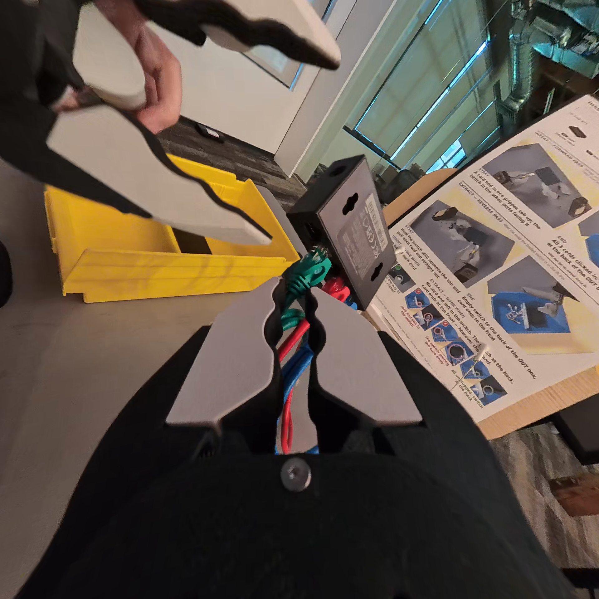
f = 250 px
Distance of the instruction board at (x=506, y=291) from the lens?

32.7cm

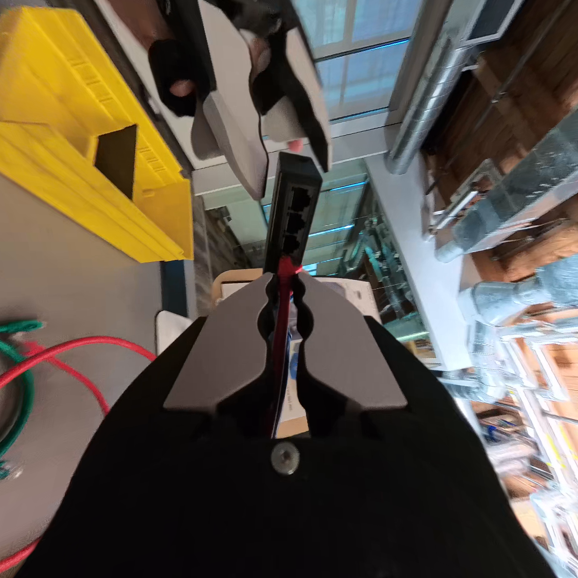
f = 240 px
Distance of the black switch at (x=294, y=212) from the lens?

13.7cm

